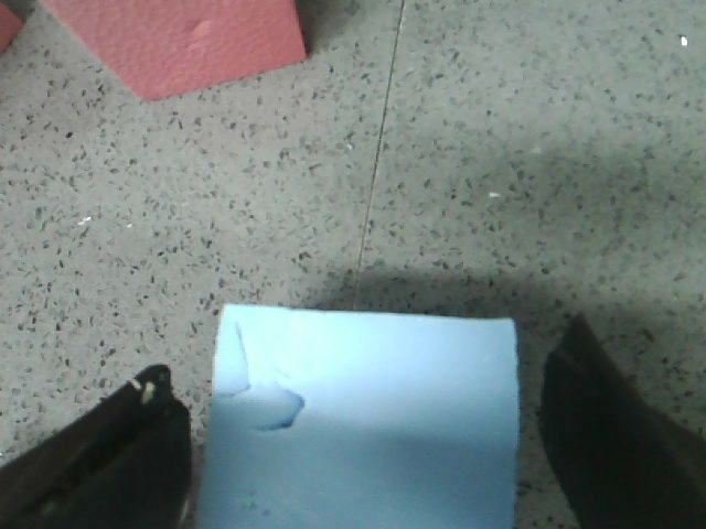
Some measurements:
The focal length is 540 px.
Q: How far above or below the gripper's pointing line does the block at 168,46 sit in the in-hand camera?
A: Up: 71 mm.
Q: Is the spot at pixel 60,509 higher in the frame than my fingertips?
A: No.
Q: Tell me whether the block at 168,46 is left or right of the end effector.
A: Left.
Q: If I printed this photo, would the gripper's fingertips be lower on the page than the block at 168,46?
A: Yes.
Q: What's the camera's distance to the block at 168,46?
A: 166 mm.
